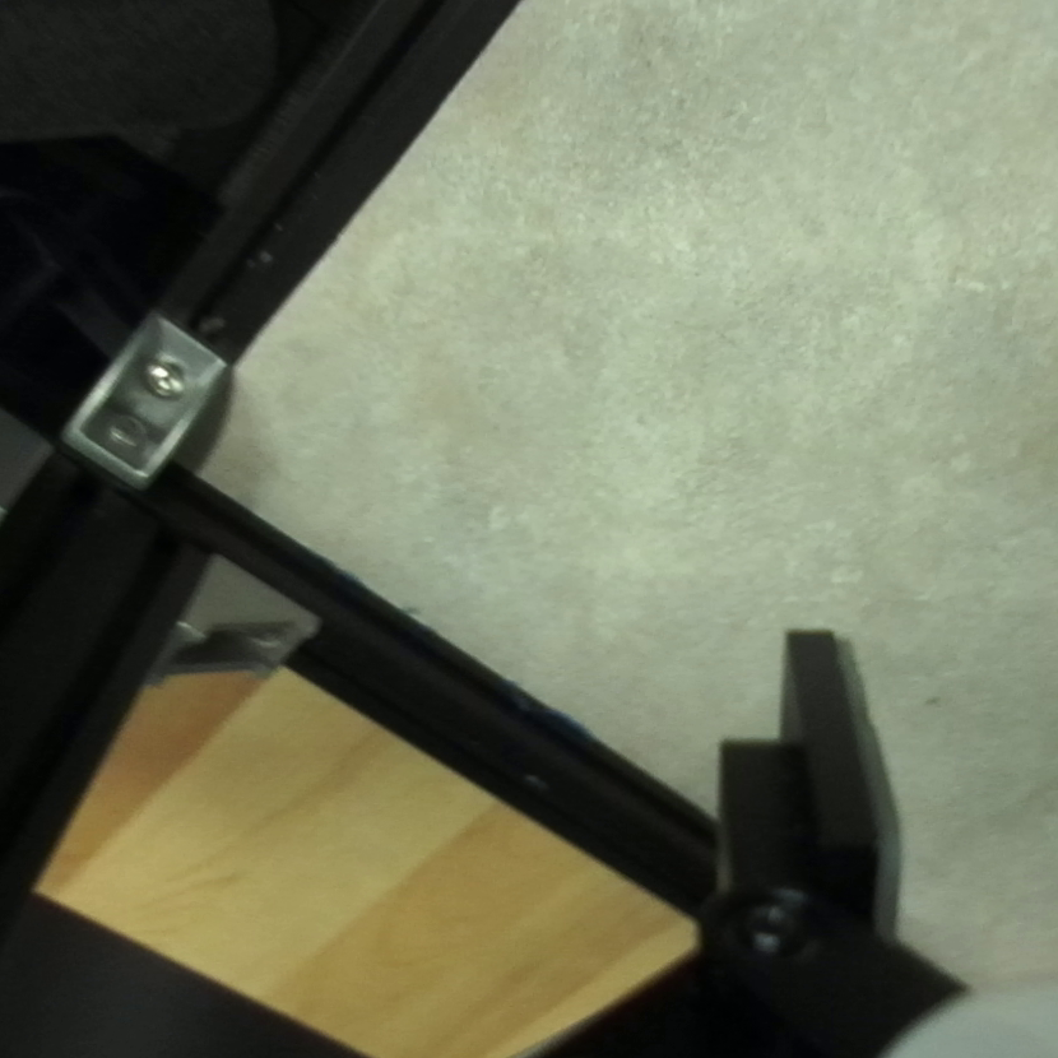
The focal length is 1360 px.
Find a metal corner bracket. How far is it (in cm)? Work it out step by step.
Pixel: (168, 379)
Edges: (101, 470), (199, 340)
Size in pixels = sqrt((199 - 101)^2 + (470 - 340)^2) = 163 px
Physical size: about 3.5 cm
Distance from the camera = focal length * physical size / size in pixels = 1360 * 3.5 / 163 = 29.2 cm
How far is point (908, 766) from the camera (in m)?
0.374
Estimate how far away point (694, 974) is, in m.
0.108
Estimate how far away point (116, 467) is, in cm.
29.5
